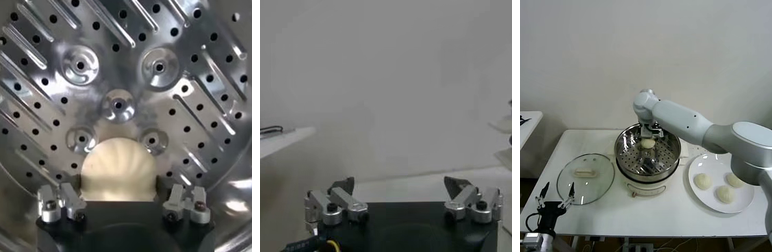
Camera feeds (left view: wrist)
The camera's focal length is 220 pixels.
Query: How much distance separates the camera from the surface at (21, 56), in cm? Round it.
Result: 19 centimetres
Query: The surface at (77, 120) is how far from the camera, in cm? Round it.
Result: 22 centimetres
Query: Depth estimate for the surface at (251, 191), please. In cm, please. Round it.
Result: 21 centimetres
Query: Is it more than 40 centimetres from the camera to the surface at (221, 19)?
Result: no
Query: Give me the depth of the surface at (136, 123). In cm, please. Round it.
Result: 22 centimetres
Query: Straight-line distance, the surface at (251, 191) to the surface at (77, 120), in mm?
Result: 174 millimetres
